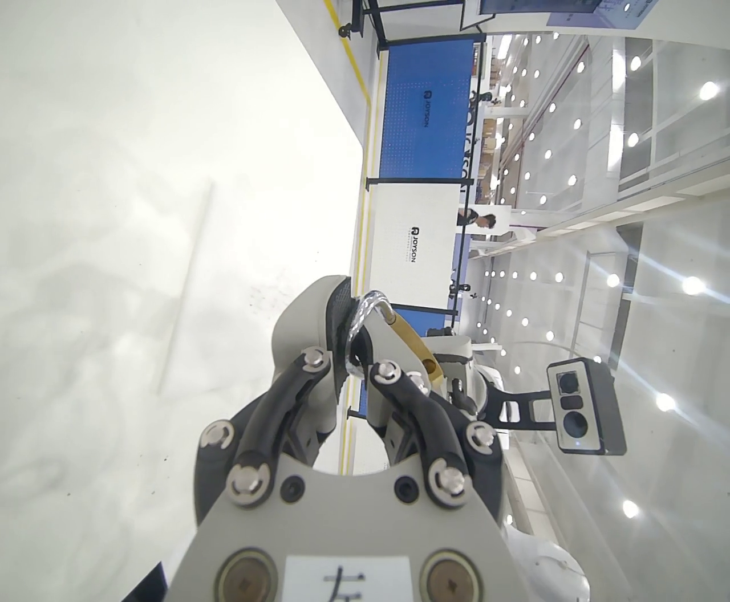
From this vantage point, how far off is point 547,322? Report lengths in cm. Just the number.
554.8
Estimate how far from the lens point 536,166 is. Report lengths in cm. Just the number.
558.4
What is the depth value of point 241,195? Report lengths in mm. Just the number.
290
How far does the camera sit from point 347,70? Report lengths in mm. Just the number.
2201
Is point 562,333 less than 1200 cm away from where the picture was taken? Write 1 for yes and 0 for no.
1
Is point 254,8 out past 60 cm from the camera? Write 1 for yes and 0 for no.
0
